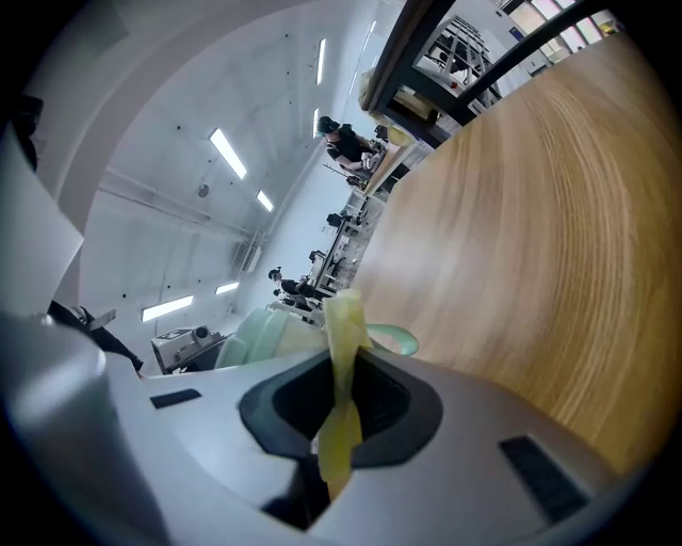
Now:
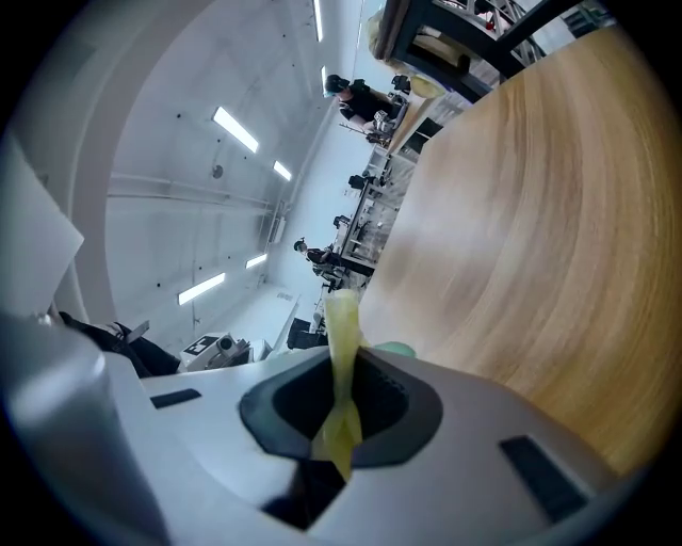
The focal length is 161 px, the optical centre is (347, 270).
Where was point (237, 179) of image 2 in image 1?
[220, 202]
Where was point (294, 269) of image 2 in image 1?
[264, 302]
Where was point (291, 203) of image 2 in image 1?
[269, 234]
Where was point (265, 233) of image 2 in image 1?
[240, 260]
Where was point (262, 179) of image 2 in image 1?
[244, 207]
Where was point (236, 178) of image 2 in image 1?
[219, 201]
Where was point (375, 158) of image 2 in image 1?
[353, 199]
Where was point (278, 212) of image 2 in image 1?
[255, 241]
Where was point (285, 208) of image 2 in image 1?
[262, 238]
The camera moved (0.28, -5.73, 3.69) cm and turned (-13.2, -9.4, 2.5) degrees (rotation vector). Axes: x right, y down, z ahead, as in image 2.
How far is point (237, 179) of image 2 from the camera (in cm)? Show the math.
Same point in image 1: (220, 202)
Lens distortion: too large to triangulate
Estimated depth ≈ 307.3 cm
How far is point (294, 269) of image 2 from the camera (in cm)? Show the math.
Same point in image 1: (264, 302)
Lens distortion: small
Without the rotation = (264, 302) rotated by (13.2, 9.4, -2.5) degrees = (297, 266)
Disparity in x = 297 − 294 = 3 px, too small to triangulate
Estimated depth ≈ 545.0 cm
